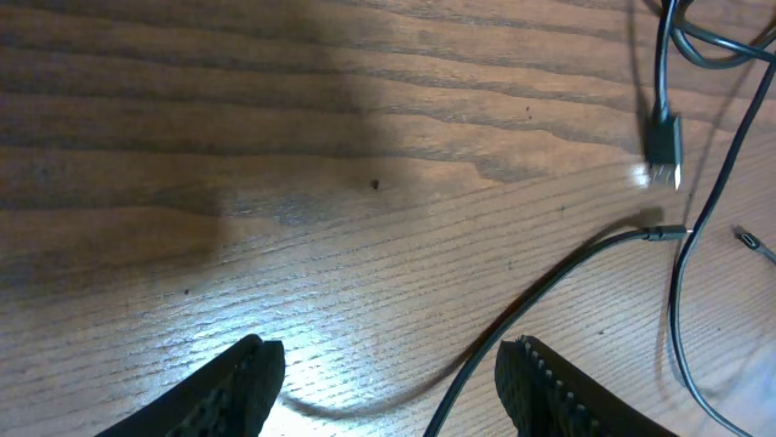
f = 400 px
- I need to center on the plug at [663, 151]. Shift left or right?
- Right for the plug at [663, 151].
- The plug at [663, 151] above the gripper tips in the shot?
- Yes.
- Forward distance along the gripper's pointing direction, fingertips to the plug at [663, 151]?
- Looks like 13.2 cm.
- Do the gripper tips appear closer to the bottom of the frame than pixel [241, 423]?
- No.
